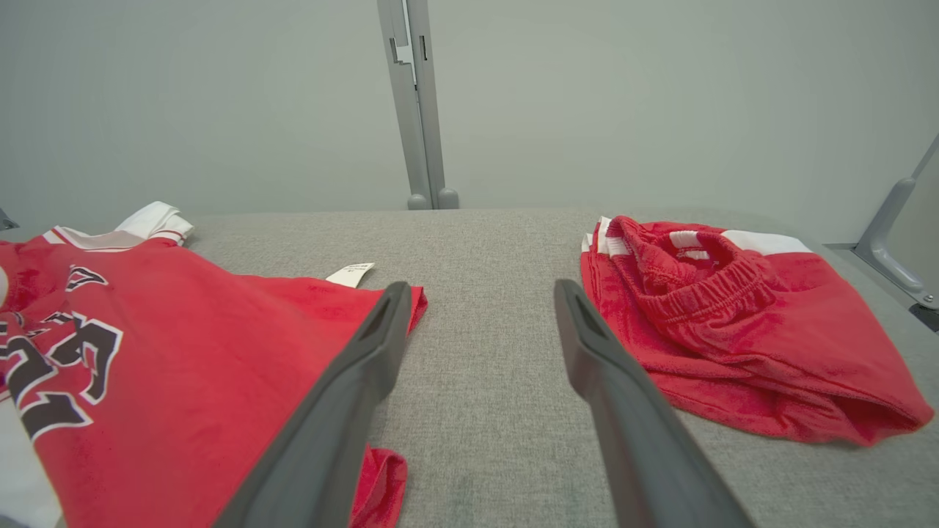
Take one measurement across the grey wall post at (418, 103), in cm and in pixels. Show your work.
True span ≈ 7.0 cm
Opposite edges: (395, 107), (436, 101)
Span in pixels = √((436 − 395)² + (107 − 101)²) = 41 px
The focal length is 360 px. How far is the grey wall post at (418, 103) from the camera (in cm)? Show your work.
Distance from the camera = focal length × true span ÷ span in pixels = 360 × 7.0 ÷ 41 = 61.5 cm
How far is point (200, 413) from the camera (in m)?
0.165
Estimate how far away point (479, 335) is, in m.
0.228
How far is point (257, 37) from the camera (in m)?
0.546
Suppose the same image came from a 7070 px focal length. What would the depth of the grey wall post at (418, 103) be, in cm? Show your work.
Distance from the camera = focal length × true span ÷ span in pixels = 7070 × 7.0 ÷ 41 = 1207.1 cm
